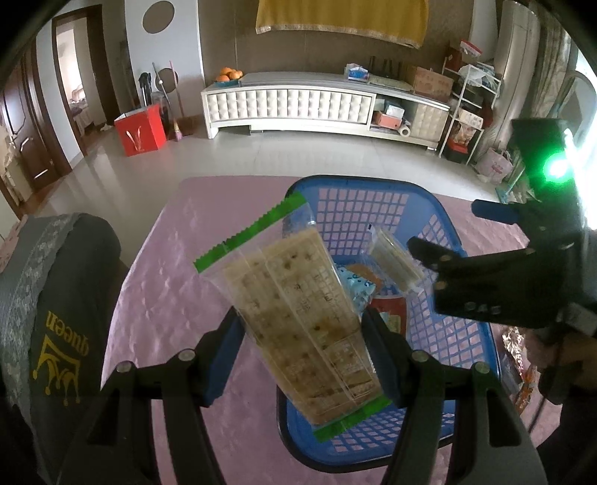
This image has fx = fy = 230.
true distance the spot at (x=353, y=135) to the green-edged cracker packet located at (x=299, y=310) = 1657 mm
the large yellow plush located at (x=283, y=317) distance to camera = not in view
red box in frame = yes
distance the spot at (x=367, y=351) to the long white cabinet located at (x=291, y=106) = 1507 mm
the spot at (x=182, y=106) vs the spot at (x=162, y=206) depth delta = 369 mm
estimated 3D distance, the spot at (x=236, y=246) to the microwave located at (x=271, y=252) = no microwave visible
